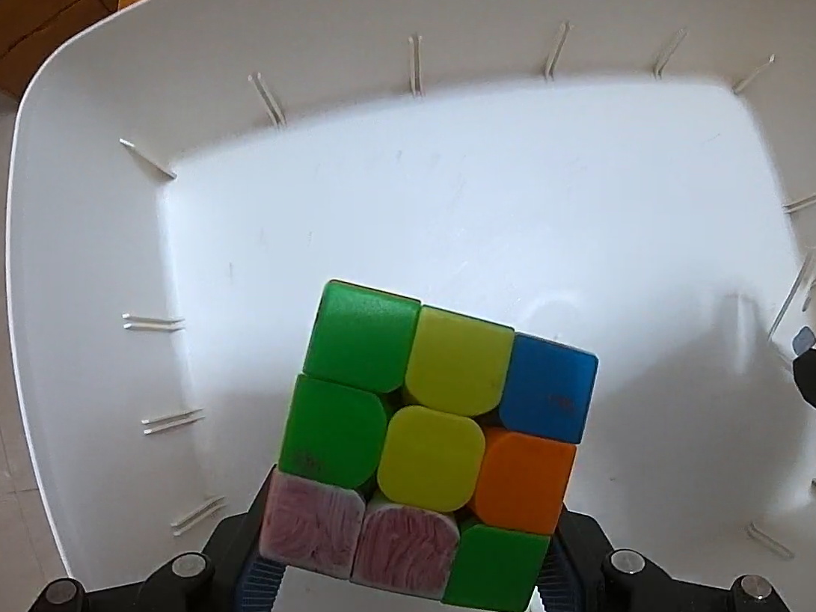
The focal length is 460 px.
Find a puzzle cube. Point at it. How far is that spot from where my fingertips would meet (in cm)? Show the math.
Where the fingertips would meet: at (402, 477), depth ≈ 13.1 cm
Puzzle cube: at (428, 447), depth ≈ 8.0 cm
Forward = object depth - fingertip depth = 8.0 - 13.1 = -5.1 cm
Right of the fingertips ≈ 0.5 cm
Down from the fingertips ≈ -1.9 cm
Distance = sqrt(forward^2 + right^2 + down^2) = sqrt((-5.1)^2 + 0.5^2 + (-1.9)^2) = 5.5 cm
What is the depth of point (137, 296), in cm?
14.7
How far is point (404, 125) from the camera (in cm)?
16.8
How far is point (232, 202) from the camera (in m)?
0.170
